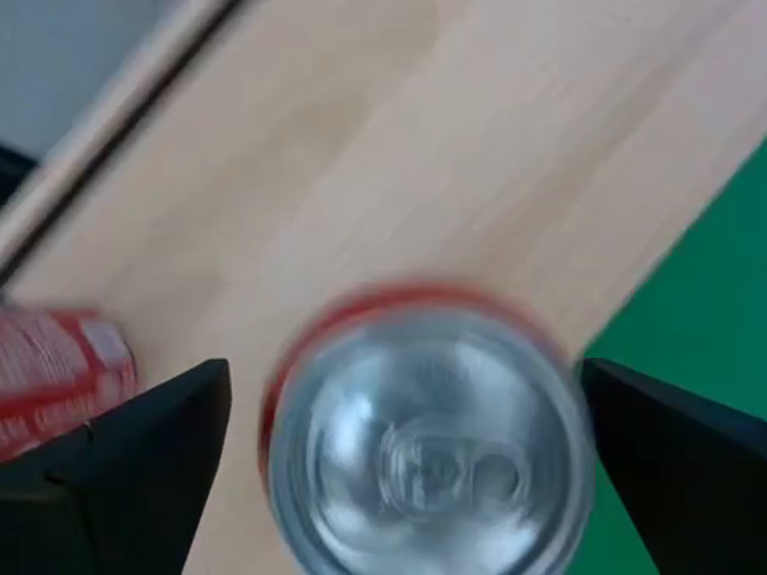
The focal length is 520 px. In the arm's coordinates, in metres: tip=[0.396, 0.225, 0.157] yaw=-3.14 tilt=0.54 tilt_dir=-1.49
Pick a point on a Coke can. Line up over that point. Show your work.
Coke can: at (425, 449)
Going straight down, the gripper lands at: (405, 382)
Gap right in the image ≈ 0.003 m
Gap up in the image ≈ -0.012 m
Image right, in the arm's axes = (cos(yaw), sin(yaw)) = (cos(-3.14), sin(-3.14)) = (-1.000, -0.002)
Image up, in the arm's axes = (-sin(yaw), cos(yaw)) = (0.002, -1.000)
Move = gap right × image right + gap up × image up = 0.003 × (-1.000, -0.002) + (-0.012) × (0.002, -1.000) = (-0.003, 0.012) m
Target = tip + move = (0.396, 0.225) + (-0.003, 0.012) = (0.393, 0.237) m
Distance to move = √((-0.003)² + 0.012²) = 0.012 m
Lined up before moving (within 0.02 m)? 0.012 < 0.02, so yes
